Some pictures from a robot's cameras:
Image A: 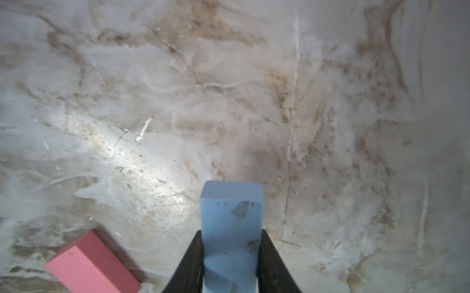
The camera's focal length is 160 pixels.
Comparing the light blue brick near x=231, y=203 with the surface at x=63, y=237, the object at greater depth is the surface at x=63, y=237.
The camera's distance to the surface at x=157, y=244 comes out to 13.1 centimeters.
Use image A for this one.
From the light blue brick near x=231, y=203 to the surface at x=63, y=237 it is 14.5 centimeters.
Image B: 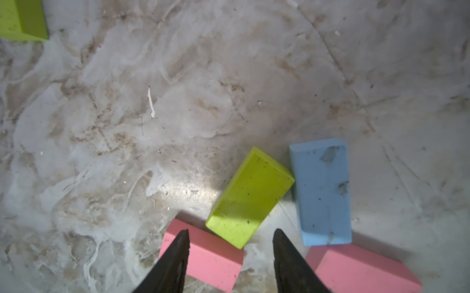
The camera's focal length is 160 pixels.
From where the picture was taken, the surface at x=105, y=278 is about 16.2 centimeters away.
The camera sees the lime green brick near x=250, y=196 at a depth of 10.4 centimeters.
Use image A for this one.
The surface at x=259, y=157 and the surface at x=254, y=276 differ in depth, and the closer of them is the surface at x=254, y=276.
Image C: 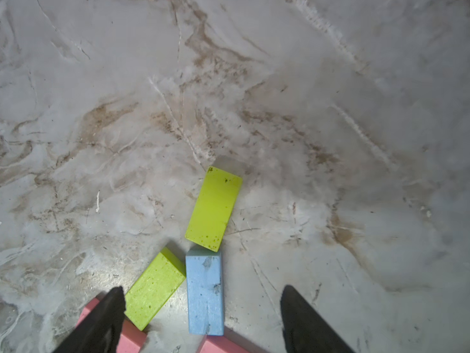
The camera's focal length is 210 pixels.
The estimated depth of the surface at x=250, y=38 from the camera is 18.7 centimeters.
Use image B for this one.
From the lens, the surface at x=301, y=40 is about 9.3 centimeters away.
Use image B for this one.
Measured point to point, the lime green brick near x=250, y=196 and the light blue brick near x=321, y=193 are 4.2 centimeters apart.
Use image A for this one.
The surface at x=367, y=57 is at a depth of 10.9 centimeters.
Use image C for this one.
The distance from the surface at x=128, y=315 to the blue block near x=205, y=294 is 7.1 centimeters.
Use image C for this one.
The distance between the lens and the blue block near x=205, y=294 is 17.5 centimeters.
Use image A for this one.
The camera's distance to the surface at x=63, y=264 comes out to 11.4 centimeters.
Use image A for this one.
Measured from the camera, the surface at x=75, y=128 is 10.8 centimeters away.
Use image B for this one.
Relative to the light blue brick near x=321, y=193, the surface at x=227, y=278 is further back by 2.5 centimeters.
